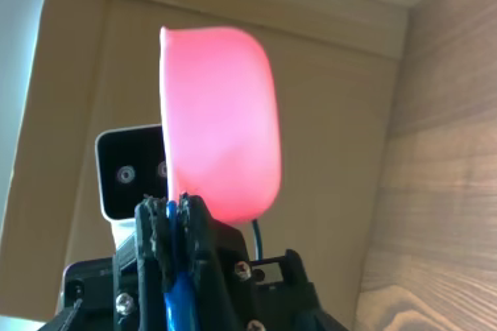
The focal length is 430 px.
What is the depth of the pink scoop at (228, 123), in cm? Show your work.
Actual size ≈ 3.3 cm
Endpoints: (164, 128), (277, 120)
Size in the image = √((277 − 164)² + (128 − 120)²) = 113 px
Depth = focal length × actual size ÷ size in the image = 430 × 3.3 ÷ 113 = 12.6 cm
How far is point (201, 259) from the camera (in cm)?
8.9
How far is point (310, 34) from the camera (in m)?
0.861
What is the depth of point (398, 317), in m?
0.715
